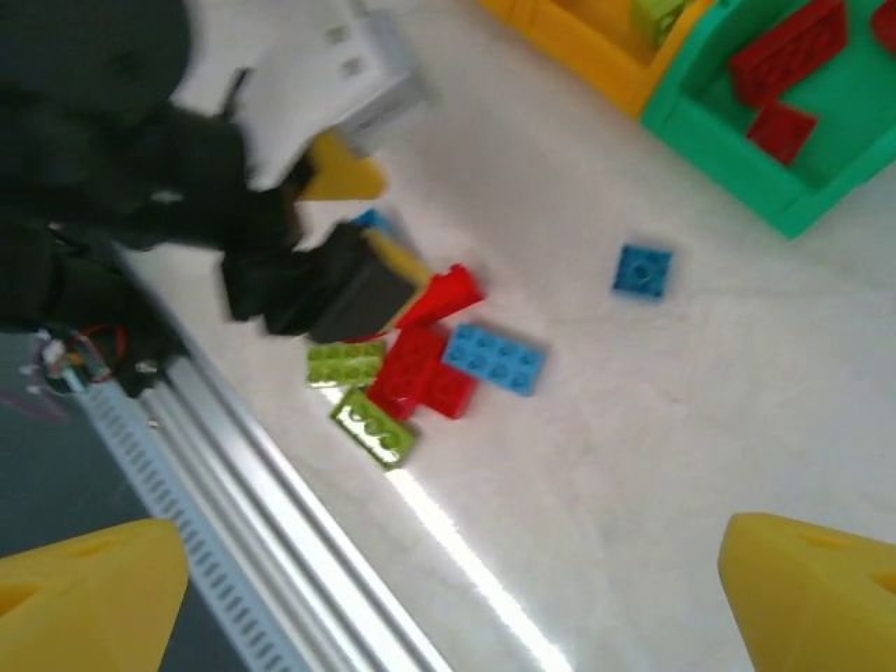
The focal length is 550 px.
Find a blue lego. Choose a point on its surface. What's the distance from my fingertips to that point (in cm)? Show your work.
Where the fingertips would meet: at (450, 545), depth ≈ 9.3 cm
Blue lego: at (490, 357), depth ≈ 37.5 cm
Ahead = object depth - fingertip depth = 37.5 - 9.3 = 28.2 cm
Right of the fingertips ≈ 3.2 cm
Down from the fingertips ≈ -2.2 cm
Straight-line distance = sqrt(ahead^2 + right^2 + down^2) = sqrt(28.2^2 + 3.2^2 + (-2.2)^2) = 28.5 cm
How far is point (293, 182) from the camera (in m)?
0.232
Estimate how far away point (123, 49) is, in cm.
13.2
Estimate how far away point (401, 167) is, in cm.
43.7
